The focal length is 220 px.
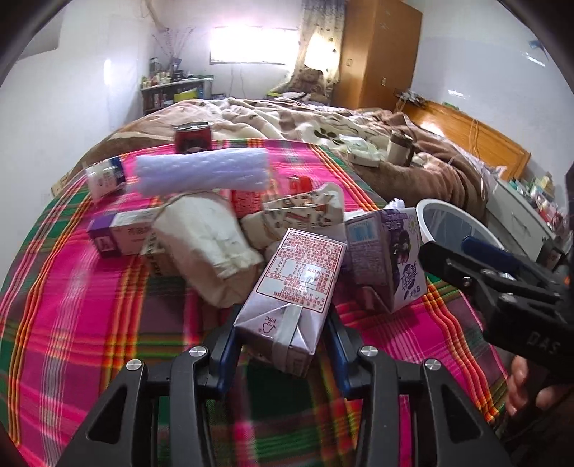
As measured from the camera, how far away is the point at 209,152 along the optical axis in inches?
6.18

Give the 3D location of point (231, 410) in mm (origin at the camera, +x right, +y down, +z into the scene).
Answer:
(-30, 90, 100)

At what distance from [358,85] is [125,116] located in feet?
7.10

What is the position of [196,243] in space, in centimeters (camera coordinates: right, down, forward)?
(-5.4, -0.5, 12.7)

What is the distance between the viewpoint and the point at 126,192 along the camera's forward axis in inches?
9.68

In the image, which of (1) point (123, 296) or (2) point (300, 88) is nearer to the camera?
(1) point (123, 296)

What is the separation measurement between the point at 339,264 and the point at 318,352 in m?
0.06

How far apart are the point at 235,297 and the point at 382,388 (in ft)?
0.34

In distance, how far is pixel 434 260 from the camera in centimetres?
10.5

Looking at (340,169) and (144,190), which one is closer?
(144,190)

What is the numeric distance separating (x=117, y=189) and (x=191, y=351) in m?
0.30

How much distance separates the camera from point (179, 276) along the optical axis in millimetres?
166

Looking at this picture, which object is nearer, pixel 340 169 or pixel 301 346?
pixel 301 346

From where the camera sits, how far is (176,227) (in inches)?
5.29

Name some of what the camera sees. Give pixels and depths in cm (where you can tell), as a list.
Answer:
- bright plaid cloth (72, 323)
- red-print label (298, 280): 10.3 cm
- red can (192, 138): 21.5 cm

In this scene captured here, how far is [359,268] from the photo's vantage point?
0.15m

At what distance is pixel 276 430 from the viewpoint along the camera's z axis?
94 millimetres

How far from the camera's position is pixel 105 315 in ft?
0.41
